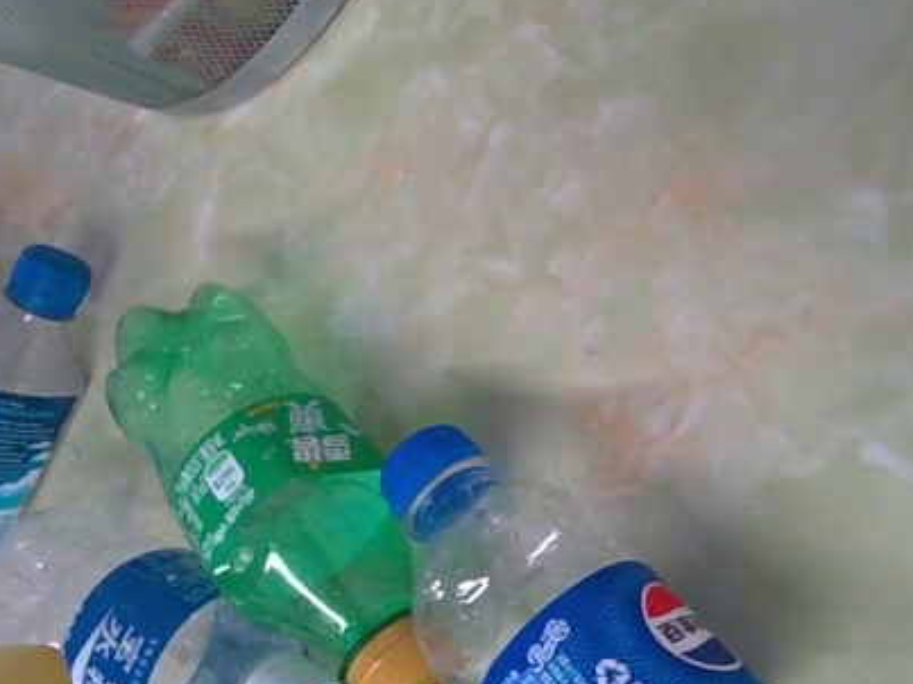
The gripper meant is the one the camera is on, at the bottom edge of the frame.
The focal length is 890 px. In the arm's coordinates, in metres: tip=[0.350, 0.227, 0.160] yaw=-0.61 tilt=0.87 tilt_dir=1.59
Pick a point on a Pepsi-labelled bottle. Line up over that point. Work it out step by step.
Pepsi-labelled bottle: pixel (615, 673)
Going straight down, the gripper lands at: (865, 598)
Error right in the image ≈ -0.039 m
Error up in the image ≈ -0.013 m
Image right, in the arm's axes = (cos(yaw), sin(yaw)) = (cos(-0.61), sin(-0.61)) = (0.820, -0.573)
Image up, in the arm's axes = (-sin(yaw), cos(yaw)) = (0.573, 0.820)
Move = error right · image right + error up · image up = -0.039 · (0.820, -0.573) + (-0.013) · (0.573, 0.820) = (-0.039, 0.012) m
Target = tip + move = (0.350, 0.227) + (-0.039, 0.012) = (0.311, 0.239) m
Length of the move = √((-0.039)² + 0.012²) = 0.041 m
Lined up before the move (within 0.02 m)? 0.041 ≥ 0.02, so no
